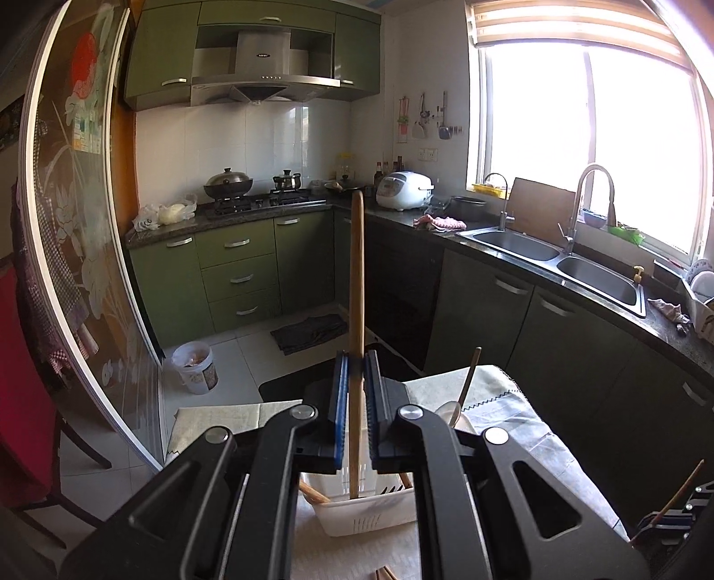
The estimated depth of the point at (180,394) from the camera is 47.1 in.
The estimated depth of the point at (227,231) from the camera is 54.1 in.
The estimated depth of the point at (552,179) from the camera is 42.1 in.
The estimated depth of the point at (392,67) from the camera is 59.0 in.
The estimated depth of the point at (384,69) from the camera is 59.9 in.
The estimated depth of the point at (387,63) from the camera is 58.5 in.
